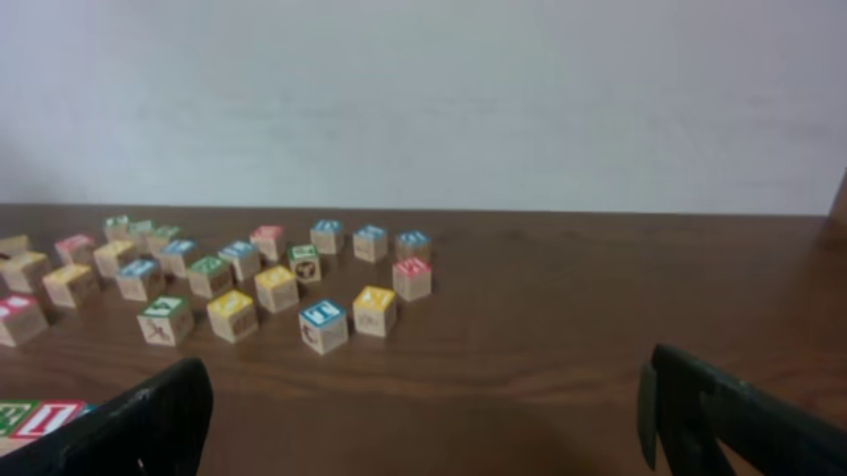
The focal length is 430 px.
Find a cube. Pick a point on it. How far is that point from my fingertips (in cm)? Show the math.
Where the fingertips would meet: at (418, 393), depth ~ 9.5 cm
Cube: at (322, 317), depth ~ 36.1 cm
Ahead = object depth - fingertip depth = 36.1 - 9.5 = 26.6 cm
Right of the fingertips ~ -8.1 cm
Down from the fingertips ~ 3.4 cm
Straight-line distance = sqrt(ahead**2 + right**2 + down**2) = sqrt(26.6**2 + (-8.1)**2 + 3.4**2) = 28.0 cm
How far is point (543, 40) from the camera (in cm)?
53.6
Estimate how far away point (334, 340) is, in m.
0.367
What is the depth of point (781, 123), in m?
0.574
